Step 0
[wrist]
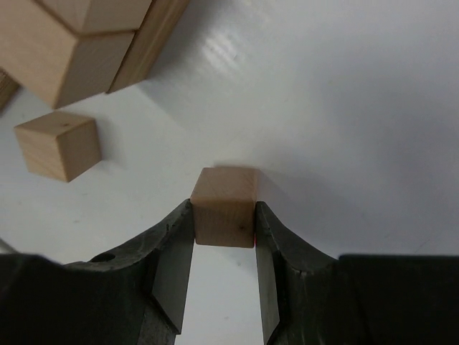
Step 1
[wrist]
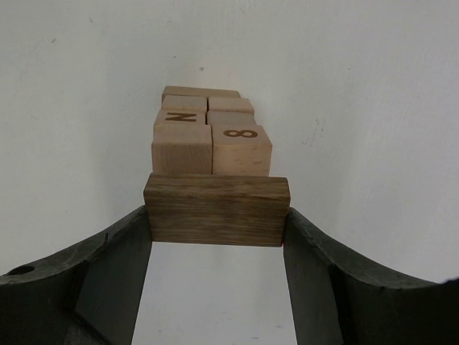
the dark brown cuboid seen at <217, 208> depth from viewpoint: 0.135 meters
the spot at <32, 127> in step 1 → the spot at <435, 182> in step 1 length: 0.383 meters
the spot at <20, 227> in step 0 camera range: 0.259 meters
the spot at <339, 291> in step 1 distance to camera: 0.069 meters
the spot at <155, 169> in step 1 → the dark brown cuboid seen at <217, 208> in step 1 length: 0.040 meters
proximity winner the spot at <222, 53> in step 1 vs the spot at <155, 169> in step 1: the spot at <155, 169> in step 1
